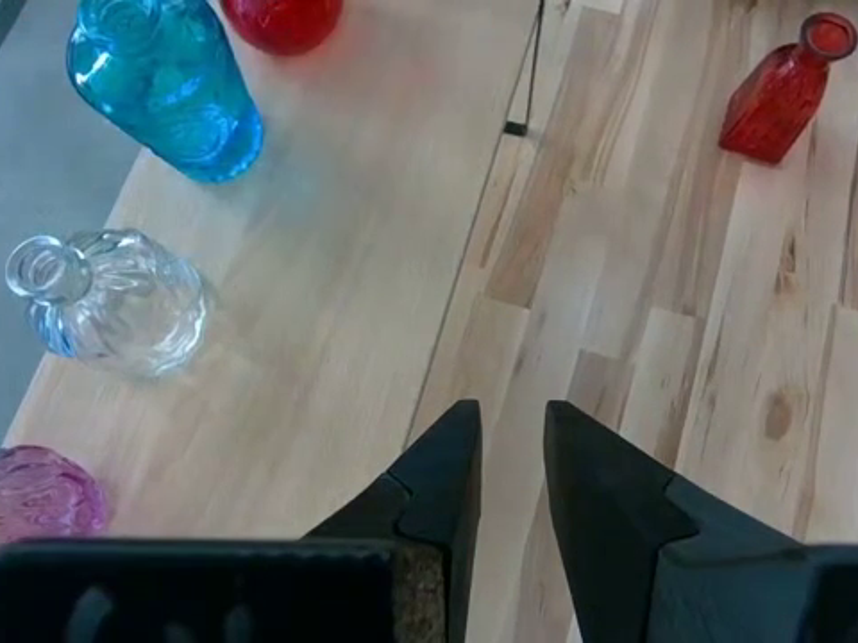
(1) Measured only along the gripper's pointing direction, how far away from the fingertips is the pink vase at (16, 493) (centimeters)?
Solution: 9.9 centimeters
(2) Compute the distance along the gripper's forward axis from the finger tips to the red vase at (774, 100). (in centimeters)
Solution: 36.3 centimeters
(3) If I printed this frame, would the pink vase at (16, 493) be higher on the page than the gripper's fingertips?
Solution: no
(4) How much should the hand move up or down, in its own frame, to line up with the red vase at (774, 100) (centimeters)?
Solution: up 6.8 centimeters
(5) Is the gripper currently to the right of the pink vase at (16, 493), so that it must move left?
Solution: yes
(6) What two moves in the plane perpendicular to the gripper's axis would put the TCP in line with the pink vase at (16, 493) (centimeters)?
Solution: left 19.5 centimeters, then down 8.9 centimeters
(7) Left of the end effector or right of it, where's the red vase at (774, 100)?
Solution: right
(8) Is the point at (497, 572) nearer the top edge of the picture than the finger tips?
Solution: no
